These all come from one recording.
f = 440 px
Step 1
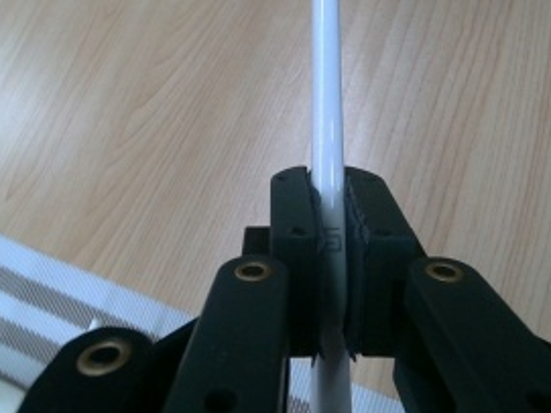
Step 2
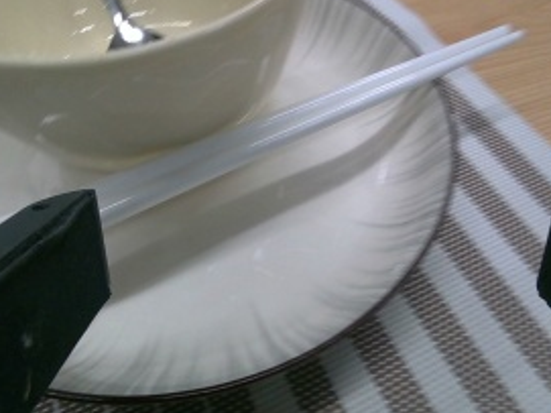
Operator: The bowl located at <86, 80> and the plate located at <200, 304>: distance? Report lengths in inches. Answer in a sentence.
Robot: Between the bowl located at <86, 80> and the plate located at <200, 304>, the distance is 3 inches.
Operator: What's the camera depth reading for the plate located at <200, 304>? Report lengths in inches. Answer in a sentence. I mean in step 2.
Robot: Seen from the camera, the plate located at <200, 304> lies at a depth of 5 inches.
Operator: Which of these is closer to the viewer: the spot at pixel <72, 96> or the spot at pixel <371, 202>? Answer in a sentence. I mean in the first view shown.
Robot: Checking the spot at pixel <72, 96> against the spot at pixel <371, 202>, the one with less depth is the spot at pixel <371, 202>.
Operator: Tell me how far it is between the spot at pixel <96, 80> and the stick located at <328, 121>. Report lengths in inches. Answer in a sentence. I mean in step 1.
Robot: The segment joining the spot at pixel <96, 80> and the stick located at <328, 121> has a length of 8 inches.
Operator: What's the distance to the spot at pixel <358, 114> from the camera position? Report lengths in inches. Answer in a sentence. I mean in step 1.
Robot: The spot at pixel <358, 114> appears at a camera distance of 8 inches.
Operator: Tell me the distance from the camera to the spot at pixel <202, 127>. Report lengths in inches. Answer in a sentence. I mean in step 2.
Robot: Relative to the camera, the spot at pixel <202, 127> sits at a depth of 5 inches.
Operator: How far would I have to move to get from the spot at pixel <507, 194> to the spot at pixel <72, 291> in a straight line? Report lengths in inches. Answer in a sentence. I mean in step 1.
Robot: From the spot at pixel <507, 194> to the spot at pixel <72, 291> it is 8 inches.
